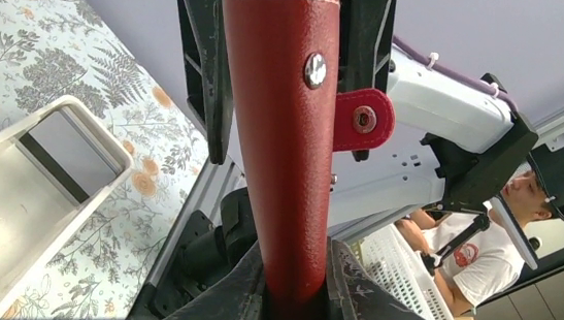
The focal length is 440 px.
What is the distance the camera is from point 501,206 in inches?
39.15

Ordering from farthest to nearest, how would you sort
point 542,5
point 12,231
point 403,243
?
1. point 403,243
2. point 542,5
3. point 12,231

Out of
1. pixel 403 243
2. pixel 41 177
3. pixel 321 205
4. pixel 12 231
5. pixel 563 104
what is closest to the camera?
pixel 321 205

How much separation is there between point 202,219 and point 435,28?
47.3 cm

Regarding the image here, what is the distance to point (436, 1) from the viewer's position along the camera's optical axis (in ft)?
2.28

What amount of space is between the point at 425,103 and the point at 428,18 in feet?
1.24

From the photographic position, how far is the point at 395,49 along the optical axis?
0.38m

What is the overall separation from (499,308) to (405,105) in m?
4.98

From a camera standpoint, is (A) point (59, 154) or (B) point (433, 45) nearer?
(A) point (59, 154)

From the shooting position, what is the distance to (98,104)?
0.61m

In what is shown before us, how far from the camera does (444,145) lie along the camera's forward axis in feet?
1.58

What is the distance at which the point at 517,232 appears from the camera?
97.6 cm

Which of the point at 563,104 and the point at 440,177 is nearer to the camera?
the point at 440,177

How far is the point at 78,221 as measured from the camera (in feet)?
1.28

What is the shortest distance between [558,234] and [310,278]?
4848 mm

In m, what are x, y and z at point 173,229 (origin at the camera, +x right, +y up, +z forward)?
(-0.144, -0.094, 0.595)

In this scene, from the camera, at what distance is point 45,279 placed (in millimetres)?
401

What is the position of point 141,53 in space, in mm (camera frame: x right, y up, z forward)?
(-237, 180, 780)

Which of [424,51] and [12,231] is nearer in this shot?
[12,231]

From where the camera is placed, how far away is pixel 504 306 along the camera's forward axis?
14.813 feet

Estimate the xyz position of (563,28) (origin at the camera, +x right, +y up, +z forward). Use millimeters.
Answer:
(456, 213, 704)

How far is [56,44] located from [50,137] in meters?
0.20

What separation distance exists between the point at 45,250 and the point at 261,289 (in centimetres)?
30.8
